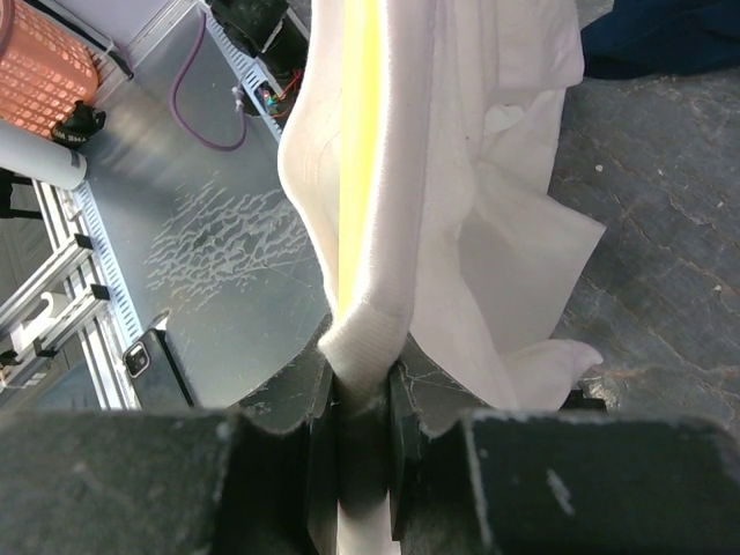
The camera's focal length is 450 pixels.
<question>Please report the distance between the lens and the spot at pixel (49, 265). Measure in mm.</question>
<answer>Around 762 millimetres</answer>
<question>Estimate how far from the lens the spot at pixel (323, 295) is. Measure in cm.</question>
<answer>Around 56.7 centimetres</answer>
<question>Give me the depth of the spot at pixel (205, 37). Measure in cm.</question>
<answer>Around 74.8 centimetres</answer>
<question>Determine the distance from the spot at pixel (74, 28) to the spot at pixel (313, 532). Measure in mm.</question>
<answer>Around 930 millimetres</answer>
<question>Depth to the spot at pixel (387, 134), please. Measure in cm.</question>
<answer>Around 9.3 centimetres</answer>
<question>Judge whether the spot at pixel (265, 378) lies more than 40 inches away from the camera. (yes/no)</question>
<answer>No</answer>
